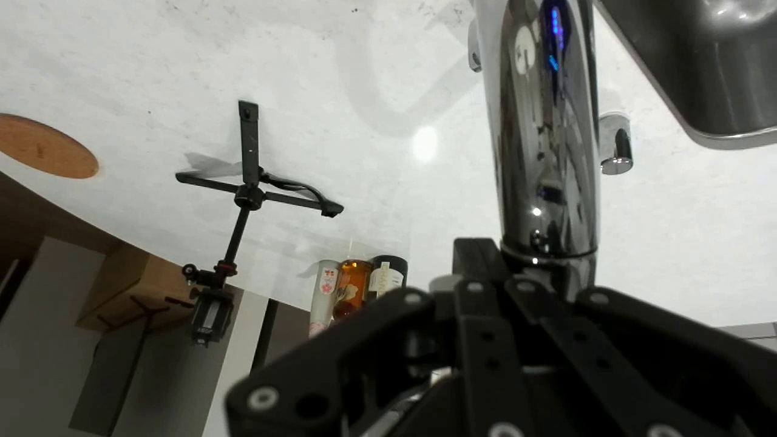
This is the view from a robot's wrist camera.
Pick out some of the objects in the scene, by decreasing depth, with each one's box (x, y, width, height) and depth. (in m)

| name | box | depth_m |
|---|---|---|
| wooden cabinet | [76, 245, 118, 86] | 2.562 |
| amber glass bottle | [333, 260, 39, 60] | 1.056 |
| clear bottle | [309, 260, 31, 77] | 1.050 |
| dark bottle | [367, 255, 41, 46] | 1.006 |
| round wooden board | [0, 114, 99, 64] | 0.789 |
| stainless steel sink | [597, 0, 180, 149] | 0.627 |
| black camera tripod | [175, 101, 169, 245] | 0.625 |
| small chrome knob | [599, 113, 34, 62] | 0.543 |

